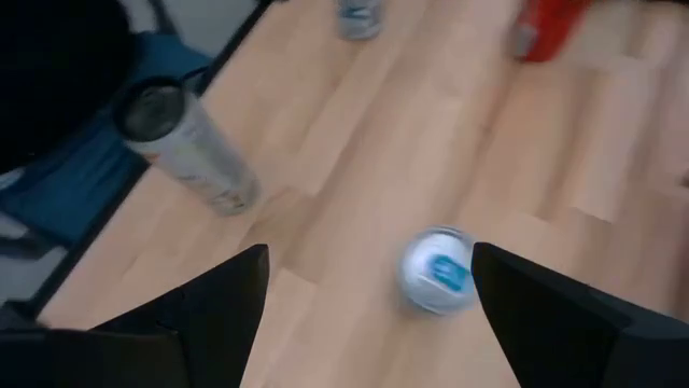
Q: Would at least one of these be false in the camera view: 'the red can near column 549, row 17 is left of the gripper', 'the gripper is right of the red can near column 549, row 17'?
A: Yes
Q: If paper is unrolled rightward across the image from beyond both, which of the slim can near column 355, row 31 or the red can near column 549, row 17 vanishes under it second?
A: The red can
